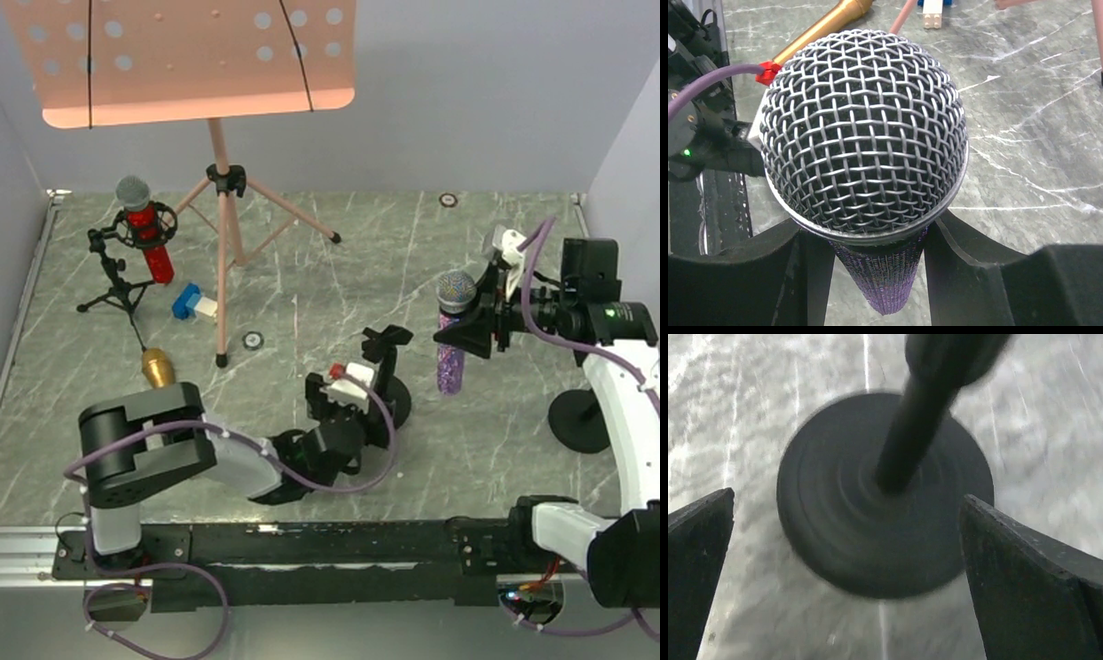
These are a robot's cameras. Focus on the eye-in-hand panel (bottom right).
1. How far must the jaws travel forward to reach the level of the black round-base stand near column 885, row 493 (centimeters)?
Around 2.3 cm to go.
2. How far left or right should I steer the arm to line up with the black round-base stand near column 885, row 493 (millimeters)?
Something like 18 mm to the right.
